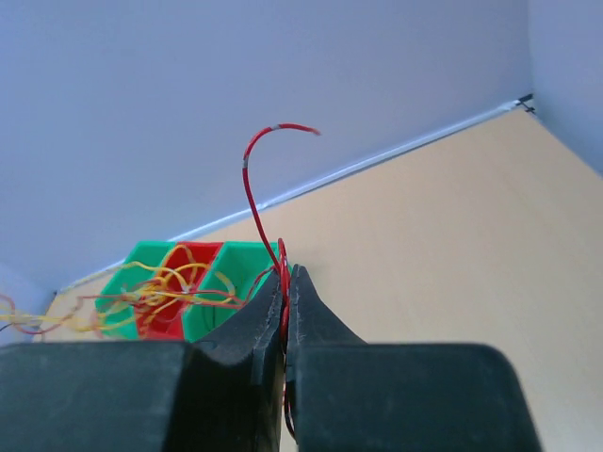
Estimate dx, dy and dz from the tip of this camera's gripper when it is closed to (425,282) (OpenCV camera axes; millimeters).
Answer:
(167, 53, 342)

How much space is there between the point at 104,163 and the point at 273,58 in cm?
37.7

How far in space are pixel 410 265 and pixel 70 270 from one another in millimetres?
813

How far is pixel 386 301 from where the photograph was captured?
0.497m

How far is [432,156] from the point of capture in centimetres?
65.2

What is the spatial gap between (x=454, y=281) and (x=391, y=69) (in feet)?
1.198

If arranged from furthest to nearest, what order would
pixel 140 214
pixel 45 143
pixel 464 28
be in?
pixel 140 214 > pixel 45 143 > pixel 464 28

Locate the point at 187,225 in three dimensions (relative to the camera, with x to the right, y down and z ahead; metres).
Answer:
(-0.258, -0.007, 0.826)

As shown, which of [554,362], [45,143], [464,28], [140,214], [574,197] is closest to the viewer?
[554,362]

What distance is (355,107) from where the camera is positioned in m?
0.661

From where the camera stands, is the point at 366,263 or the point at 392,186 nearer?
the point at 366,263

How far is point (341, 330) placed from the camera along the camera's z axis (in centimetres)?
8.5

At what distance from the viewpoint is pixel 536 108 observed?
65.5 cm

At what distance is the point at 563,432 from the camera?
0.329 metres

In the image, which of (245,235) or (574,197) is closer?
(574,197)

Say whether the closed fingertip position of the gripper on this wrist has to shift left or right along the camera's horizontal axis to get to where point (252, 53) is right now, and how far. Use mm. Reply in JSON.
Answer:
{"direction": "left", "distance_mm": 74}

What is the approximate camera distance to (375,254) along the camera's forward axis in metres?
0.561

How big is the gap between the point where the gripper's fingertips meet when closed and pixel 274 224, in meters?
0.571

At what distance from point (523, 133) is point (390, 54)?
25.1cm

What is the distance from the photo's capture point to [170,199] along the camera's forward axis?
0.771 metres

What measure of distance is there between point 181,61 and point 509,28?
52.2 centimetres

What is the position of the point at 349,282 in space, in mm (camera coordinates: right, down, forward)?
(67, 78, 547)

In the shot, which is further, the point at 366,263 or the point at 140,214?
the point at 140,214

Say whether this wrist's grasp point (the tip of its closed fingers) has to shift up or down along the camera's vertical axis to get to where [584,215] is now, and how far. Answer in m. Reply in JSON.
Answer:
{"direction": "up", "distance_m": 0.036}

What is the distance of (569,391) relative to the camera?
347 millimetres

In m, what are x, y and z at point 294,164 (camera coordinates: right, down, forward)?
(-0.017, -0.127, 0.734)

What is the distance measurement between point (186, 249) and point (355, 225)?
29.6 cm
